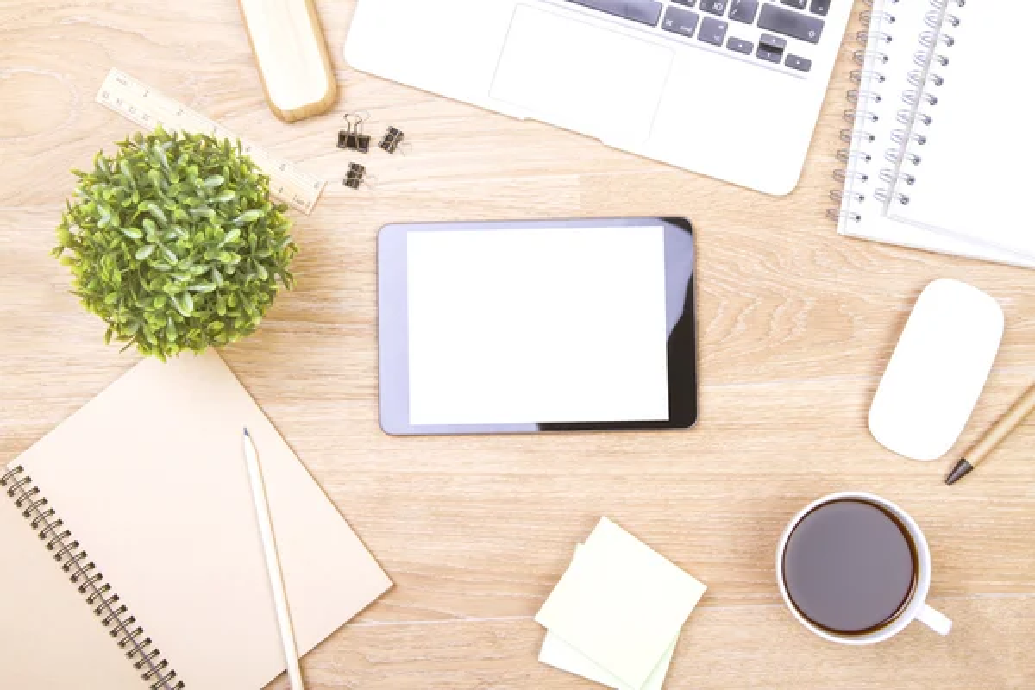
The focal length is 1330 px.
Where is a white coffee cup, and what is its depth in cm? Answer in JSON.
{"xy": [918, 592], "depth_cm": 78.9}
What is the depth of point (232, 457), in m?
0.844
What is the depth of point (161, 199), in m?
0.755
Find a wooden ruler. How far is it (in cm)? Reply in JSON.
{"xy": [194, 121], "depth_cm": 85.0}
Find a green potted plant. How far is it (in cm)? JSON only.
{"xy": [176, 242], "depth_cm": 75.2}
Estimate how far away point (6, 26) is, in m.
0.855
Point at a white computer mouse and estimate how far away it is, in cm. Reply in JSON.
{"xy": [937, 370], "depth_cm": 82.9}
